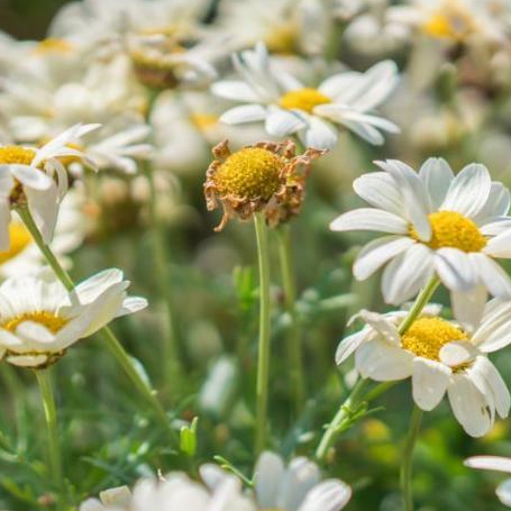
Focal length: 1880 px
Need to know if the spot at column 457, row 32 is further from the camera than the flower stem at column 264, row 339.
yes
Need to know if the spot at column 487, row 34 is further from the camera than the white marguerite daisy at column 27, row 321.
yes
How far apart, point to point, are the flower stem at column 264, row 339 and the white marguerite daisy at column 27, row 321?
45 millimeters
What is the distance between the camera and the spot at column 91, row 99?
409 millimeters
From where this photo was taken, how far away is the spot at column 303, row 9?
441 millimeters
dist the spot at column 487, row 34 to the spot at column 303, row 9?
44 millimeters
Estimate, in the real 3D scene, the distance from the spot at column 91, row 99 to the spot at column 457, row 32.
88 millimeters
